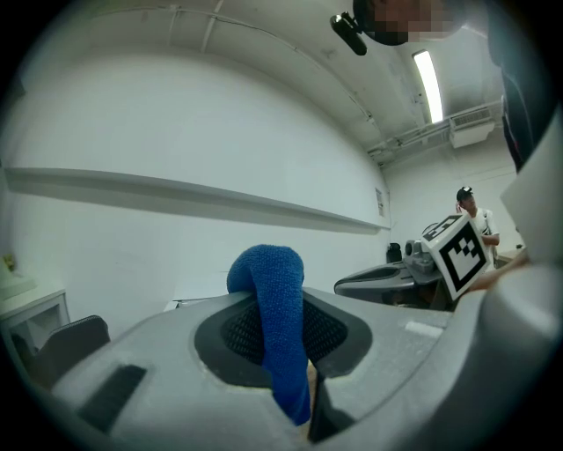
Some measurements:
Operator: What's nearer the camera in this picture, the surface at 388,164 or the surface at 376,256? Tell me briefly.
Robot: the surface at 376,256
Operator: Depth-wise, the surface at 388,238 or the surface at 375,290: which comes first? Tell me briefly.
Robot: Going with the surface at 375,290.
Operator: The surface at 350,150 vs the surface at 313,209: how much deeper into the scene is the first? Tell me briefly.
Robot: Roughly 70 centimetres farther from the camera.
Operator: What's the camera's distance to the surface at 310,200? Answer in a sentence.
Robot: It's roughly 111 centimetres from the lens.
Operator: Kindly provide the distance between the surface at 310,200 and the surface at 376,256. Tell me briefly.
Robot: Close to 205 centimetres.
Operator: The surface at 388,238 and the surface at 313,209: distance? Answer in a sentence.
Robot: I'd say 266 centimetres.
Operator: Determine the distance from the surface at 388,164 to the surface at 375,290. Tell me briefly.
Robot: approx 396 centimetres
